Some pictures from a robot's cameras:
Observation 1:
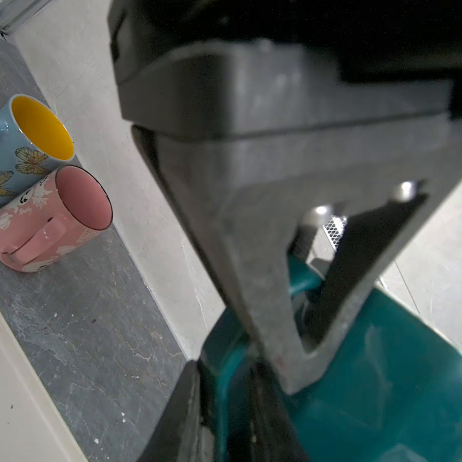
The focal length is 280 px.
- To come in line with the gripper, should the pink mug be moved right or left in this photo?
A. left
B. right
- B. right
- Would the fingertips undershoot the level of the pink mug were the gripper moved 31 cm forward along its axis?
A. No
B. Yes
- A. No
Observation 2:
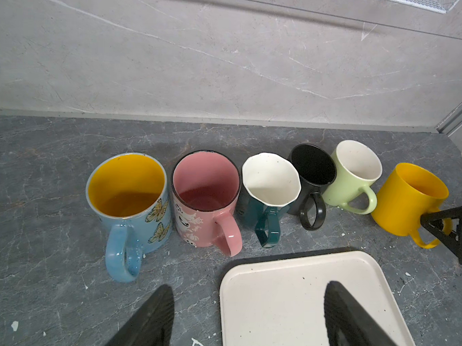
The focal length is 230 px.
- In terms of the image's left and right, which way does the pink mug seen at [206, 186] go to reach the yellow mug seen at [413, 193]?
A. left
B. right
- B. right
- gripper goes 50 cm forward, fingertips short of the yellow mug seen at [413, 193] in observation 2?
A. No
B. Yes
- A. No
